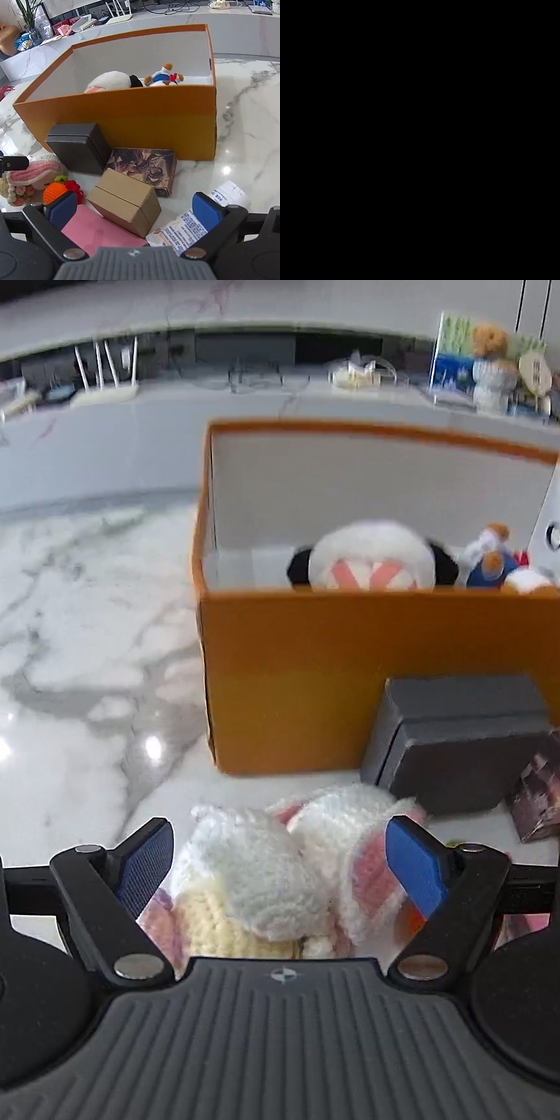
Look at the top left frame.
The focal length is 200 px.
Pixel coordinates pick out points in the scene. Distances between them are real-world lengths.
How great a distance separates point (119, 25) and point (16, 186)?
1403 mm

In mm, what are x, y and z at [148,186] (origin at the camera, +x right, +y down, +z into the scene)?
(8, 44, 191)

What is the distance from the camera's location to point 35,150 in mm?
369

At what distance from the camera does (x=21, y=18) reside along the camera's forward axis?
5.487 feet

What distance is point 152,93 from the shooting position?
0.20 metres

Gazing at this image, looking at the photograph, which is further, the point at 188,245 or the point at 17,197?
the point at 17,197

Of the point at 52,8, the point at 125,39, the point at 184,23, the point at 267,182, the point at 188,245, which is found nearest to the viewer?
the point at 188,245

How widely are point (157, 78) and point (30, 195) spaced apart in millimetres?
274

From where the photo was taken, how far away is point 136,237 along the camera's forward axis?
20.4 centimetres

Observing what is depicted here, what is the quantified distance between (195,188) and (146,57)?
0.900 ft

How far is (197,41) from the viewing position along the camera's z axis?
336 millimetres

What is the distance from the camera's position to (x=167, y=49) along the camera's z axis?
0.36 meters

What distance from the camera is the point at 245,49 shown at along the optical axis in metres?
1.17

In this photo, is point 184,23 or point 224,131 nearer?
point 224,131

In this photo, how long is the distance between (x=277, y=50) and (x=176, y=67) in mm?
1192

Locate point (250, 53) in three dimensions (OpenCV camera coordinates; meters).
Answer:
(0.759, -0.591, 1.174)

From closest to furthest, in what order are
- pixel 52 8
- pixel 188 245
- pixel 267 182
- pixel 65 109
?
pixel 188 245 < pixel 267 182 < pixel 65 109 < pixel 52 8

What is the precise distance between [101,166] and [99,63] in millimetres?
259

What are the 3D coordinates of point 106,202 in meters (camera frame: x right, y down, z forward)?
(-0.032, 0.059, 0.189)

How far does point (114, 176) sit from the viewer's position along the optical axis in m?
0.21

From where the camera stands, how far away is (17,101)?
0.936 feet

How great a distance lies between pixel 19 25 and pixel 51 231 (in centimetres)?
250.2

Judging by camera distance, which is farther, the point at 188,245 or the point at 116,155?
the point at 116,155
